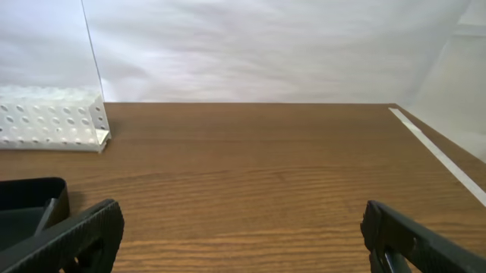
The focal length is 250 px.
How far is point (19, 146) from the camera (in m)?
0.41
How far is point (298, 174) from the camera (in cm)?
42.1
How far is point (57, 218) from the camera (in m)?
0.27
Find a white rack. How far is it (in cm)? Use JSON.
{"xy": [53, 117], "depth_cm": 38.7}
